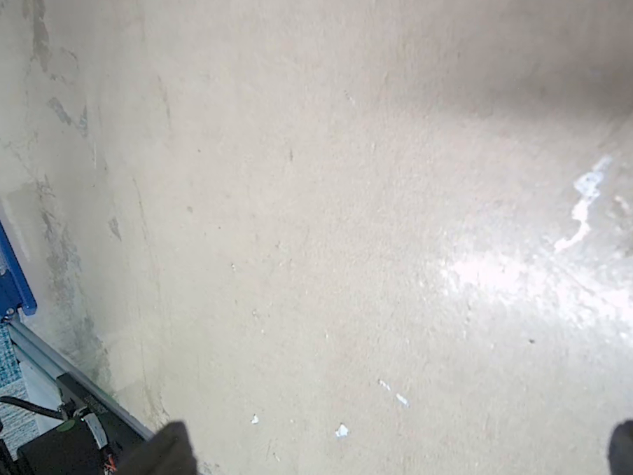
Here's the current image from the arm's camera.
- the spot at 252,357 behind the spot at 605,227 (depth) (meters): 0.17
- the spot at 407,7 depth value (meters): 0.14
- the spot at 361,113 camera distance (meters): 0.17
